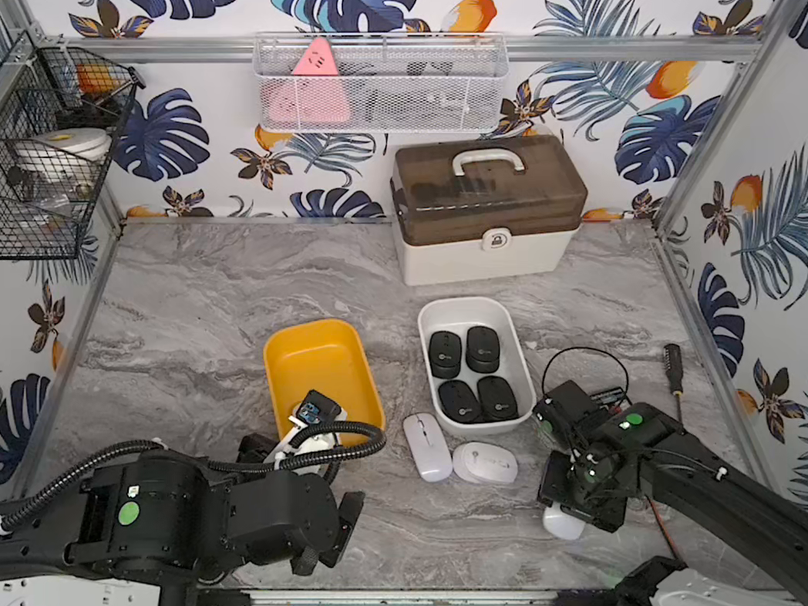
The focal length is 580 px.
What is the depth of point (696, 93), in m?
1.037
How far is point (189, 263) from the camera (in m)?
1.164
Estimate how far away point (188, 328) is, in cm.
107.0
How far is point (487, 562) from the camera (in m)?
0.815
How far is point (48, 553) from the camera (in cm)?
39.7
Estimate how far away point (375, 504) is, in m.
0.865
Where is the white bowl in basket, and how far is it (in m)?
(63, 150), 0.810 m
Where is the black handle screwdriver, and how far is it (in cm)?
(674, 351), 100.4 cm
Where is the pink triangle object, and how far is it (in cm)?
(310, 92), 89.1 cm
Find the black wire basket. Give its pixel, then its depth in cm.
(28, 167), 82.0 cm
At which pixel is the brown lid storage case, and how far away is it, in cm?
(486, 207), 95.8 cm
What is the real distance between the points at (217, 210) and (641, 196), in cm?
91.1
